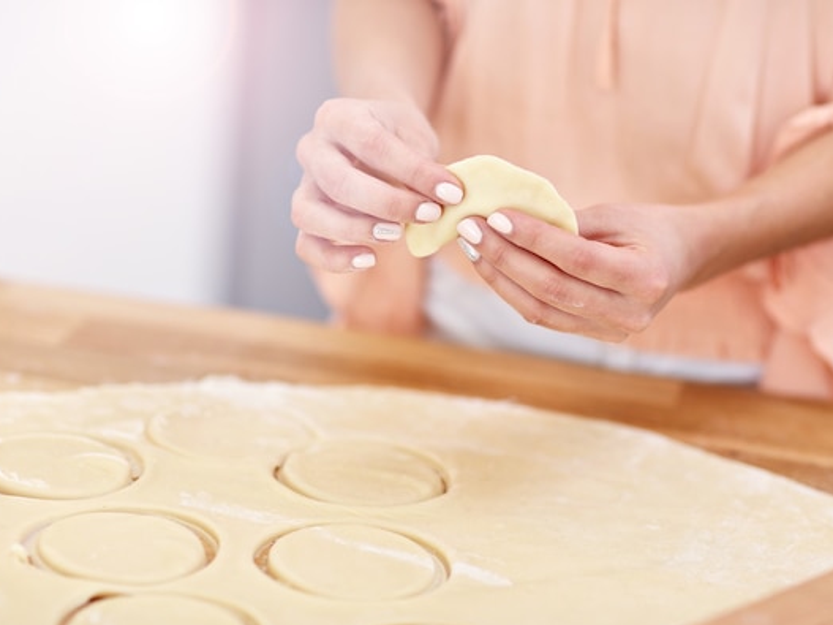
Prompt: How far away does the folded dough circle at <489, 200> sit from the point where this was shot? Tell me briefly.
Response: I'd estimate 94.9 centimetres.

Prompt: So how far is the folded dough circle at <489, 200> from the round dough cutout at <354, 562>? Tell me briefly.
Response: Around 18.8 centimetres, point to point.

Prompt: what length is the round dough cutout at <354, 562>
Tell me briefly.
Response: My estimate is 8.4 centimetres.

